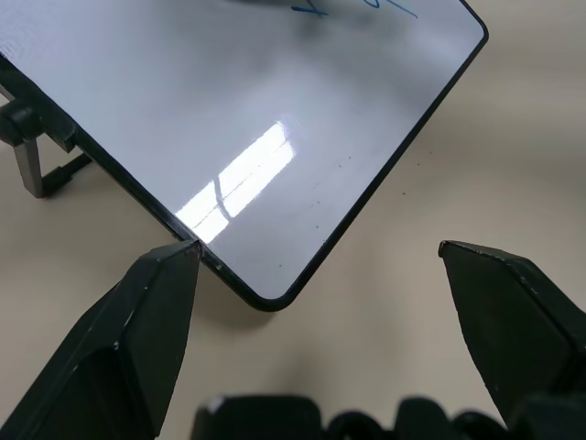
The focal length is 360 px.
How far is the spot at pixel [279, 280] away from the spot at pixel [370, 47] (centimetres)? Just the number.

14.5

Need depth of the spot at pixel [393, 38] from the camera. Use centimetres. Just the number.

21.4

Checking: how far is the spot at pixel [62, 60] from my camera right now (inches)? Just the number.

5.0

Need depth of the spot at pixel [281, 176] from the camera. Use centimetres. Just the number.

15.7

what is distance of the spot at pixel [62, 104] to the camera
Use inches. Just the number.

4.9

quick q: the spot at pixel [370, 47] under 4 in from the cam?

no

